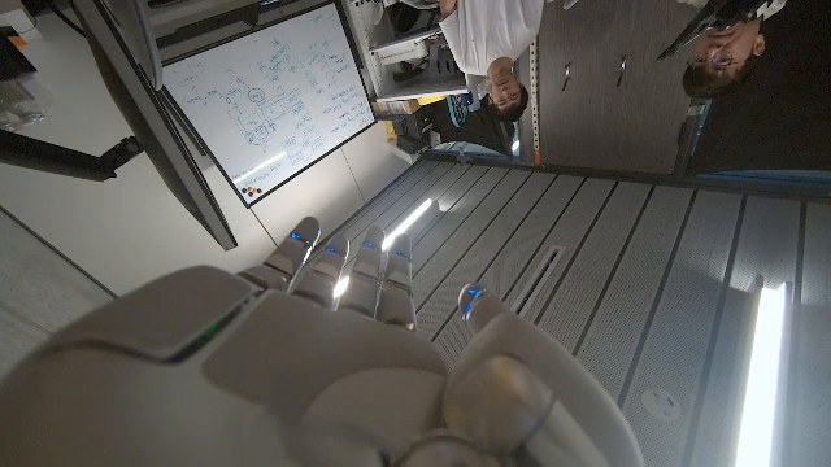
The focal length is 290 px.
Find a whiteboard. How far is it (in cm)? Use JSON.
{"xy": [266, 96], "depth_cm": 172.2}
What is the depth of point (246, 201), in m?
1.79
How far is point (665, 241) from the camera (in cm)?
148.1
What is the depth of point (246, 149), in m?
1.72
